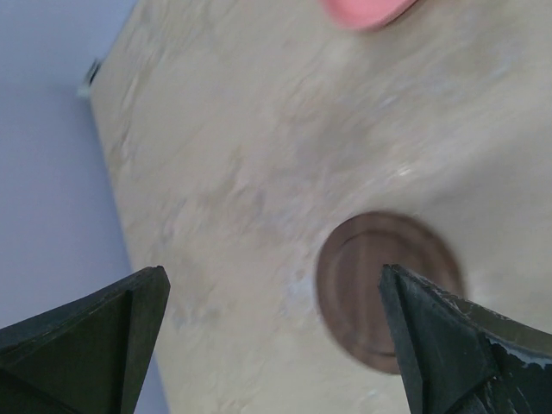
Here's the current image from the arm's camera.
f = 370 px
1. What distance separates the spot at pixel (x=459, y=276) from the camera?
~7.1 inches
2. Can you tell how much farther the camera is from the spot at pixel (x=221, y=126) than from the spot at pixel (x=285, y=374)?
~1.7 inches
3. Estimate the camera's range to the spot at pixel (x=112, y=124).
~17.1 inches
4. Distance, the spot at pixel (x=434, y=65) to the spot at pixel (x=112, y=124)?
~14.4 inches
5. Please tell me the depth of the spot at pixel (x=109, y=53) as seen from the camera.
~17.4 inches
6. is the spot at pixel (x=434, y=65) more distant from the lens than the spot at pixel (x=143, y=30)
no
